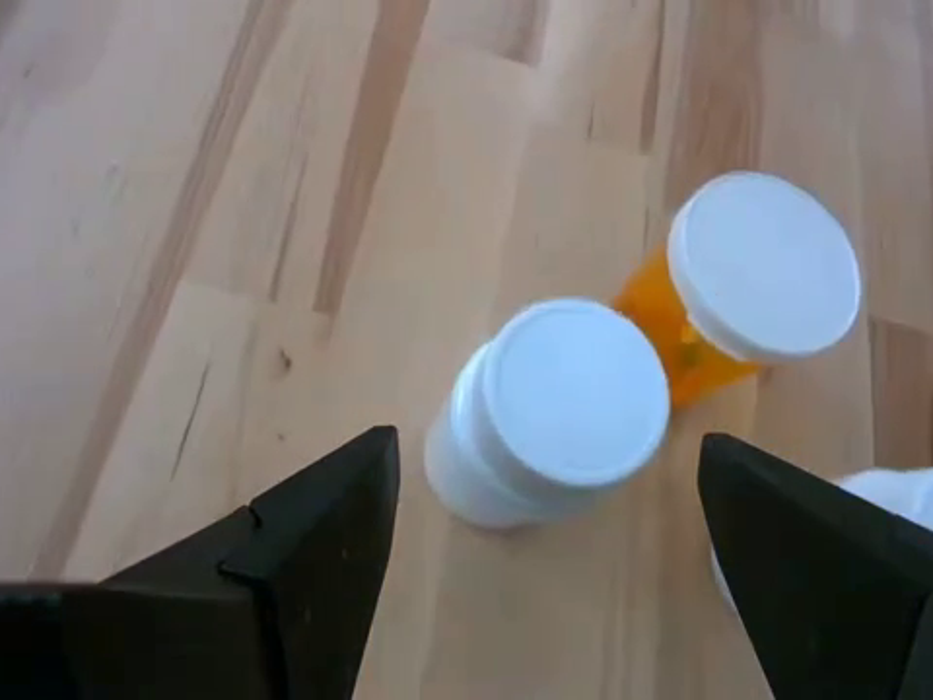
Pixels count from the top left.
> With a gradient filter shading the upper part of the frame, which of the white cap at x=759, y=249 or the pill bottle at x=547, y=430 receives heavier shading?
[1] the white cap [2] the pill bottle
1
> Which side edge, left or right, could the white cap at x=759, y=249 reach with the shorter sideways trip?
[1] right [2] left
1
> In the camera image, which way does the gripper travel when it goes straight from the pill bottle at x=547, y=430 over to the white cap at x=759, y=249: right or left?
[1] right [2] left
1
